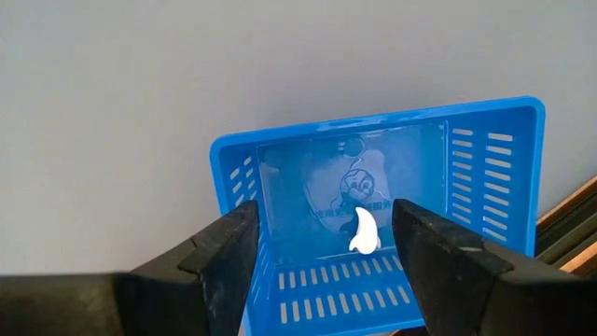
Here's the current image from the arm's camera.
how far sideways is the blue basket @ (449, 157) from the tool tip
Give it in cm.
8.9 centimetres to the right
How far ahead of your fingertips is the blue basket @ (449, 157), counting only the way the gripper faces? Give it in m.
0.090 metres
